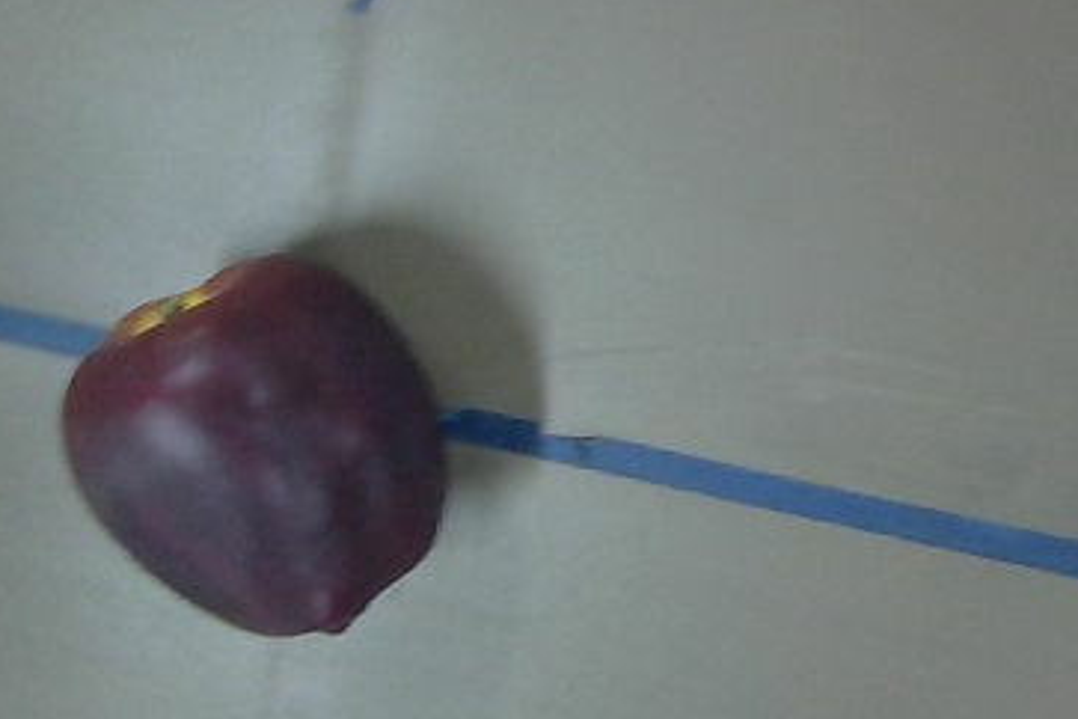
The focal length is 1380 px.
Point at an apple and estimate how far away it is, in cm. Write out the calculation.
Position in the image: (253, 426)
Endpoints: (144, 308), (387, 584)
Apparent size = √((387 − 144)² + (584 − 308)²) = 368 px
Real size ≈ 8.3 cm
Depth = focal length × real size ÷ apparent size = 1380 × 8.3 ÷ 368 = 31.1 cm
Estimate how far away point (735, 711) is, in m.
0.366
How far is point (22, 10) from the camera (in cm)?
33.9
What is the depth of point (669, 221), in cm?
33.7
